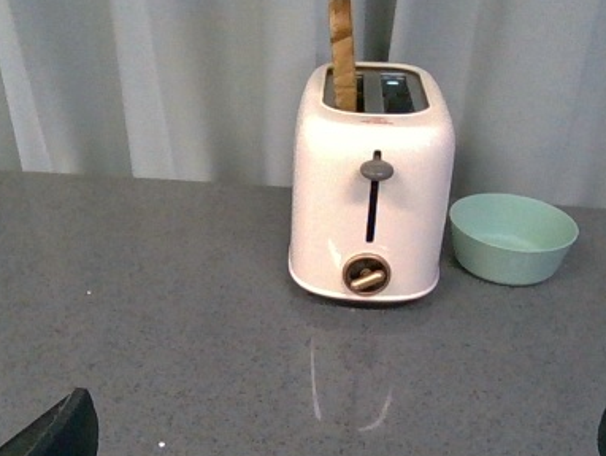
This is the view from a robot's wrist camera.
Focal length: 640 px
Who's closer to the camera, pixel (x=384, y=450) or pixel (x=67, y=139)? Answer: Pixel (x=384, y=450).
How far from the camera would you say pixel (x=430, y=310) is? (in m) Answer: 0.559 metres.
Report the point-to-point distance between pixel (x=384, y=450) and pixel (x=67, y=139). (in m) Answer: 0.577 metres.
